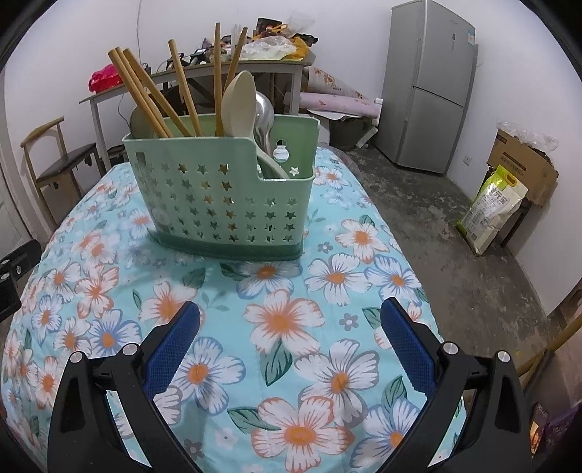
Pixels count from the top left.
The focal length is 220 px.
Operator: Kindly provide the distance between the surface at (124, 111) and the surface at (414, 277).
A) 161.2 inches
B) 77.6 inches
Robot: B
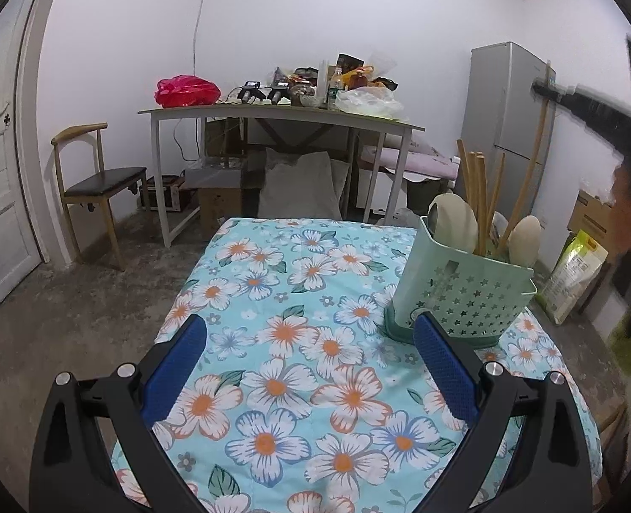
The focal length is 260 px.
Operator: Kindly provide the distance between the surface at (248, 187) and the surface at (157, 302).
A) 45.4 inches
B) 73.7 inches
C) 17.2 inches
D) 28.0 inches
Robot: D
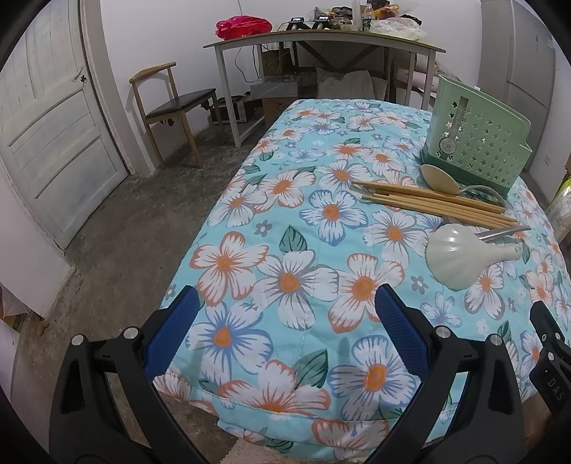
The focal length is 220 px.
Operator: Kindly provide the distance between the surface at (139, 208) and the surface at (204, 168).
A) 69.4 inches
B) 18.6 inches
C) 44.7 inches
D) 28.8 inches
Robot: B
